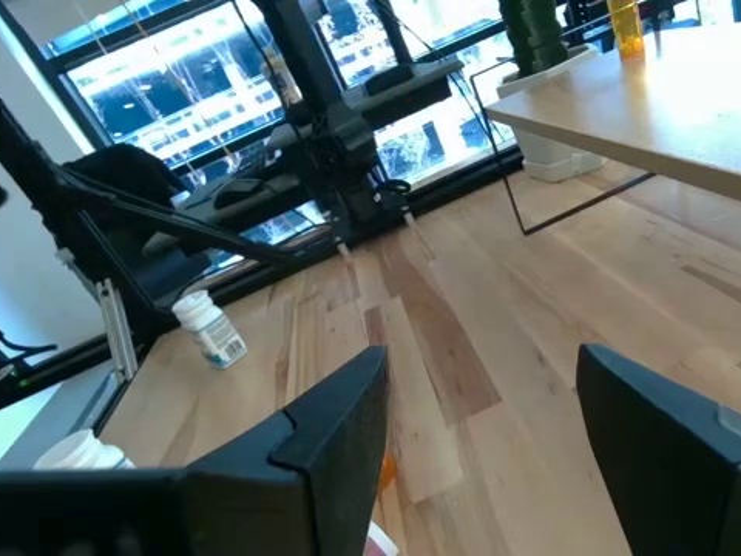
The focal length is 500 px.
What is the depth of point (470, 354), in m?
0.410
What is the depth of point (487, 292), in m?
0.483
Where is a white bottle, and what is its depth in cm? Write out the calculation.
Pixel: (203, 318)
Edges: (185, 295), (234, 362)
Size in the image = √((234 − 185)² + (362 − 295)²) = 83 px
Actual size ≈ 9.2 cm
Distance = focal length × actual size / size in the image = 500 × 9.2 / 83 = 55.4 cm
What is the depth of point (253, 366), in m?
0.536
